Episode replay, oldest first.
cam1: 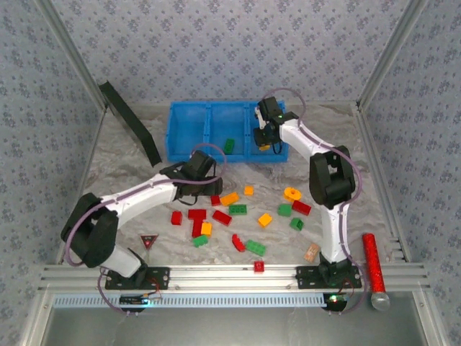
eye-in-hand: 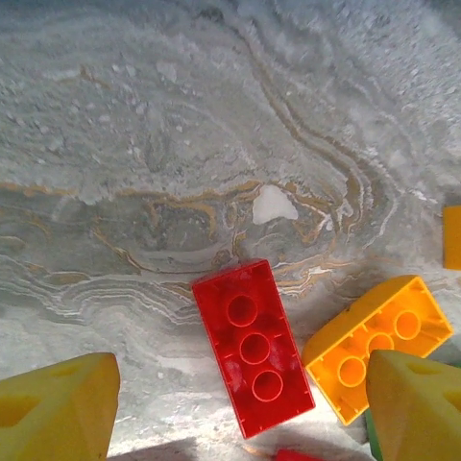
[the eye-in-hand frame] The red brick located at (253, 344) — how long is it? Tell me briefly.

That's around 0.06 m.

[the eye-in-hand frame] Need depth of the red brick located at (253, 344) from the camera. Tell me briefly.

0.15 m, roughly.

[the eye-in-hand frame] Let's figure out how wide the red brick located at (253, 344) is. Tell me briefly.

Around 0.03 m across.

